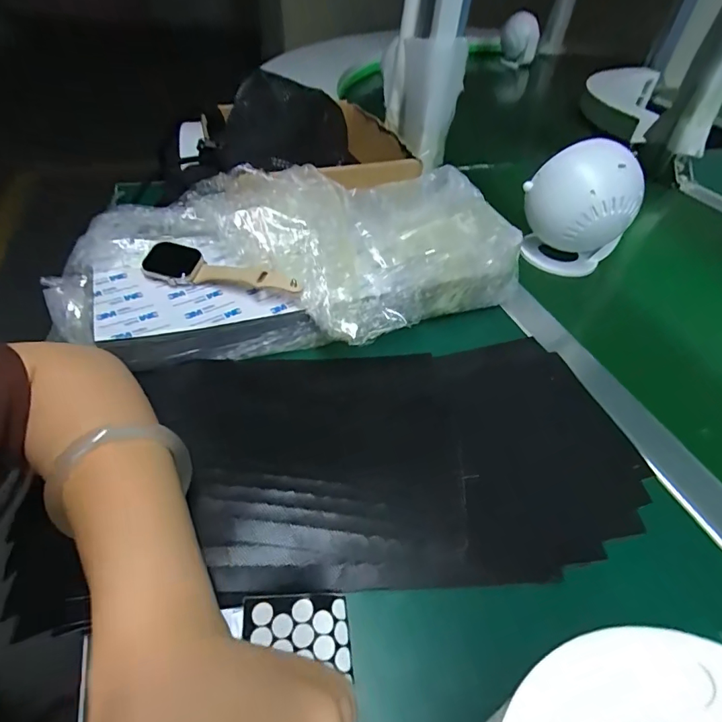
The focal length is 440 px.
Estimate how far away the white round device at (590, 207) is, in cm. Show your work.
Edge pixels: (585, 139), (584, 276)
Actual span ≈ 14.3 cm
Span in the image = √((585 − 584)² + (276 − 139)²) = 137 px
Distance = focal length × actual span ÷ span in the image = 440 × 14.3 ÷ 137 = 45.9 cm
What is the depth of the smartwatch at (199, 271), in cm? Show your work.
Edge pixels: (148, 251), (298, 293)
Actual span ≈ 12.2 cm
Span in the image = √((298 − 148)² + (293 − 251)²) = 156 px
Distance = focal length × actual span ÷ span in the image = 440 × 12.2 ÷ 156 = 34.4 cm
